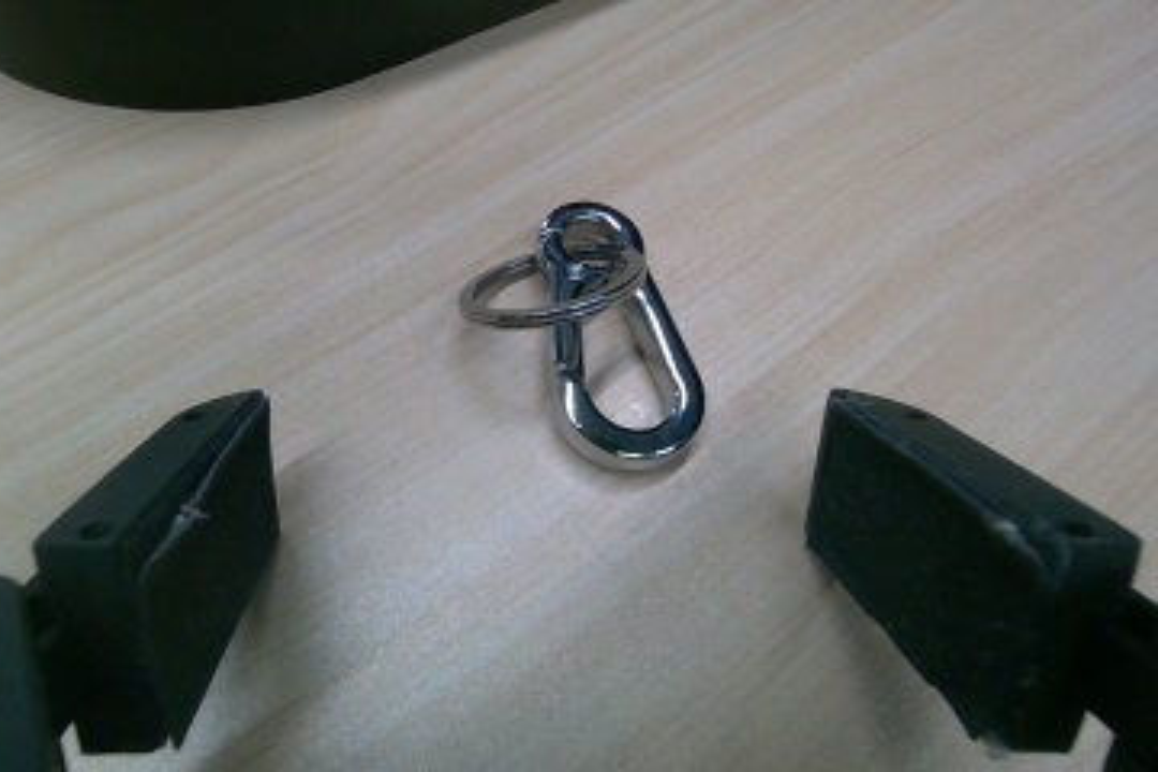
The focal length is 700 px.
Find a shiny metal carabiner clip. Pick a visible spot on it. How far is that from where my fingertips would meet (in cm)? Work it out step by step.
Where the fingertips would meet: pixel (536, 432), depth: about 11.4 cm
Shiny metal carabiner clip: pixel (587, 258), depth: about 12.0 cm
Forward = object depth - fingertip depth = 12.0 - 11.4 = 0.6 cm
Right of the fingertips: about 0.9 cm
Down from the fingertips: about -2.9 cm
Distance = sqrt(forward^2 + right^2 + down^2) = sqrt(0.6^2 + 0.9^2 + (-2.9)^2) = 3.1 cm
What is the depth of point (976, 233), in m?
0.131
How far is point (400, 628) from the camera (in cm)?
9.6
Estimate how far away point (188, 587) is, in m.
0.067
